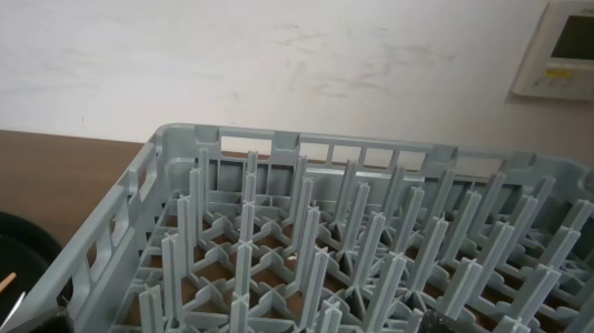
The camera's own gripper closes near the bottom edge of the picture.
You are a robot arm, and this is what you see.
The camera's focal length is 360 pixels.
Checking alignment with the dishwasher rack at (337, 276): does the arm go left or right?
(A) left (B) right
(B)
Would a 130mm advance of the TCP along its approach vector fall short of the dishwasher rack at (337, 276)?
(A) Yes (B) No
(A)
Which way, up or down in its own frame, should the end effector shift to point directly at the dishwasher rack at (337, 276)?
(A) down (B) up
(A)
